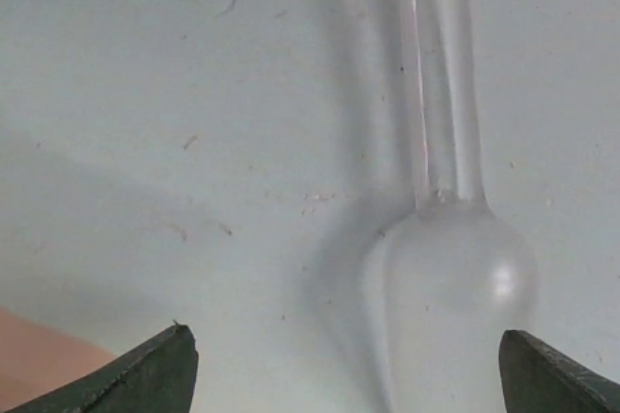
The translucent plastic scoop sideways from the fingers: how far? That's 4.8 cm right.
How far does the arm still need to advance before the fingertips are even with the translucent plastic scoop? Roughly 7.7 cm ahead of the tips.
